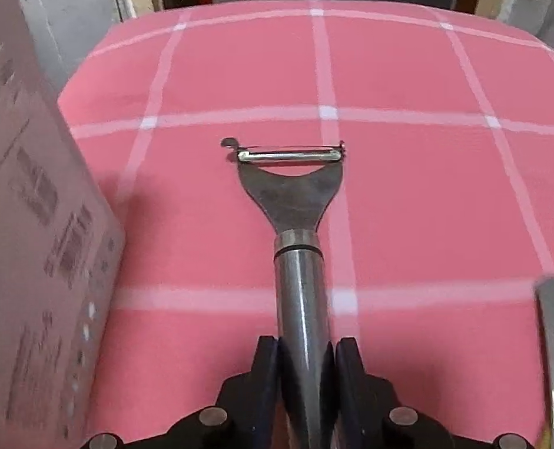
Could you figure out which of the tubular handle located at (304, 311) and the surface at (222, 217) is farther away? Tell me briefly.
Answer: The surface at (222, 217) is farther.
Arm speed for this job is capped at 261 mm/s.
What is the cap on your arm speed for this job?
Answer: 261 mm/s
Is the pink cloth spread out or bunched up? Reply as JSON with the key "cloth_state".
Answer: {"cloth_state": "spread out"}
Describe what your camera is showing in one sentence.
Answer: A metal Y-shaped peeler sits between black gripper fingers above a pink cloth with a pale checked pattern, with part of a box at the left edge.
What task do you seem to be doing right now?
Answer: I seem to be gripping a metal peeler by its handle, either to pick it up or to put it down.
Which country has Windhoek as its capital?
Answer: Namibia
